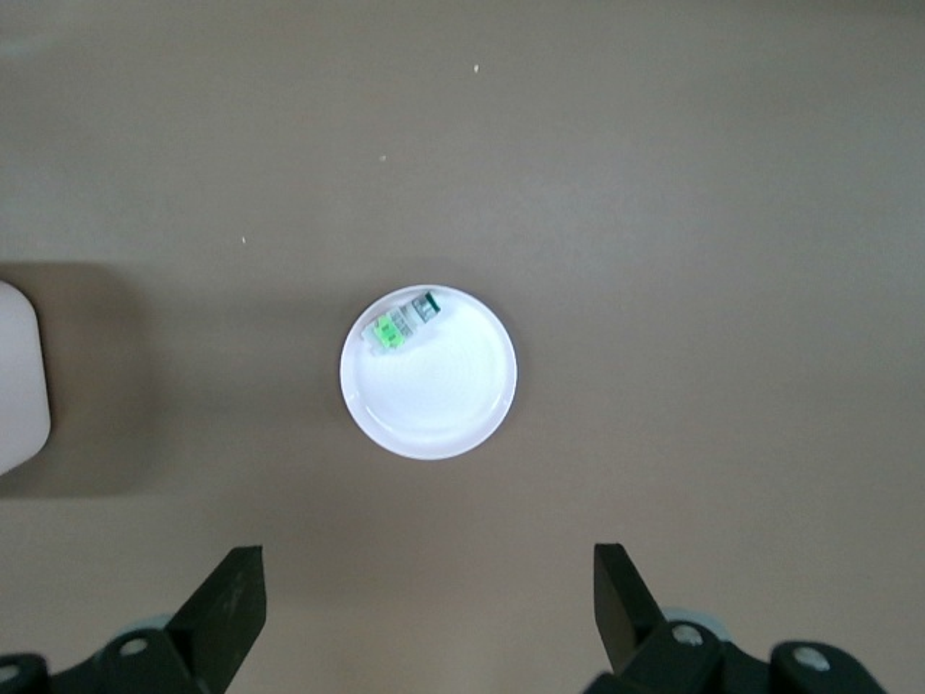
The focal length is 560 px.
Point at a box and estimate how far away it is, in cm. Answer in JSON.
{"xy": [18, 380], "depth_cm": 54.0}
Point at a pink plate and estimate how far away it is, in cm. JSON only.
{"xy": [434, 398], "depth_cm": 60.6}
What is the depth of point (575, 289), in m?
0.59
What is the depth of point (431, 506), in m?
0.63
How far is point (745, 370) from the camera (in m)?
0.61
